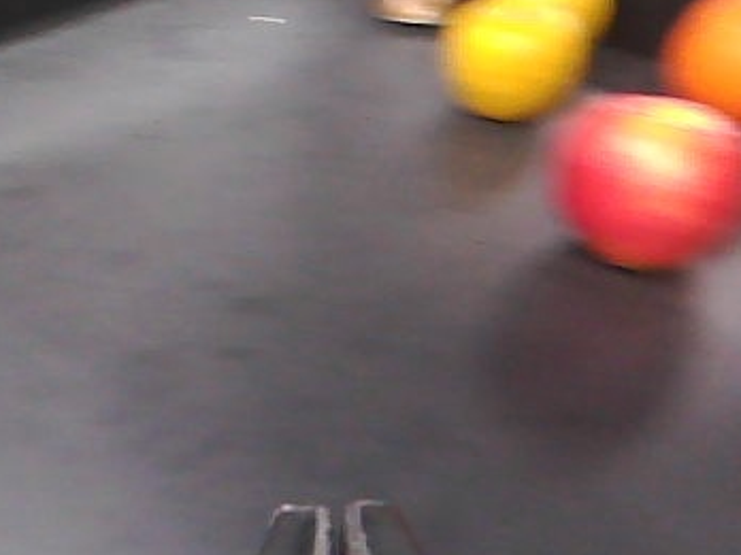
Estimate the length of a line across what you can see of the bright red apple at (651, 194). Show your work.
True size ≈ 8.7 cm
Opposite edges: (641, 268), (666, 99)
Apparent size = √((666 - 641)² + (268 - 99)²) = 171 px
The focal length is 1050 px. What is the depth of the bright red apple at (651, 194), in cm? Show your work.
Depth = focal length × true size / apparent size = 1050 × 8.7 / 171 = 53.4 cm
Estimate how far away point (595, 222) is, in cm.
54.0
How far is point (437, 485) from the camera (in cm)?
44.3
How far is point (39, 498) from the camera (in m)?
0.424
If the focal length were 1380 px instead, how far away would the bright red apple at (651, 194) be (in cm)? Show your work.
Depth = focal length × true size / apparent size = 1380 × 8.7 / 171 = 70.2 cm
